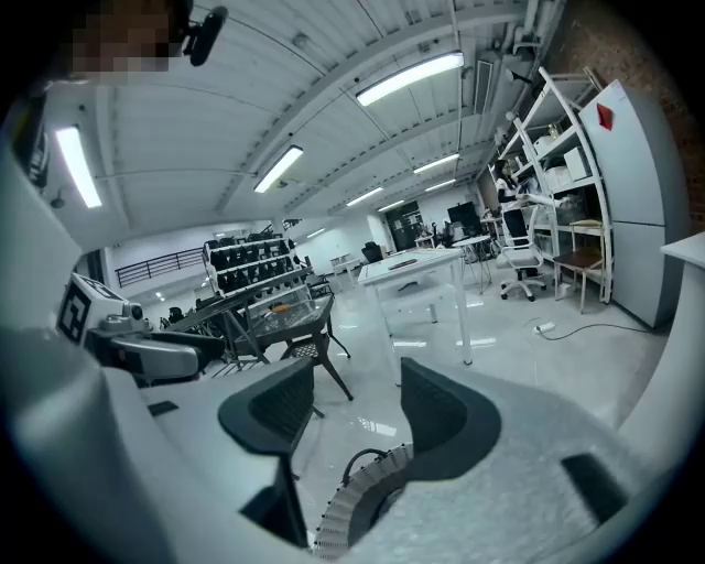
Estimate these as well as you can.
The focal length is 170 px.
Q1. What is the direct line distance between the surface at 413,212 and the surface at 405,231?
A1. 0.67 m.

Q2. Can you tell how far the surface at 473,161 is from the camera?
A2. 3.71 m.

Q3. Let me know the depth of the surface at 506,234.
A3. 3.12 m.

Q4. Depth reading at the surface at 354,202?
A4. 4.64 m.

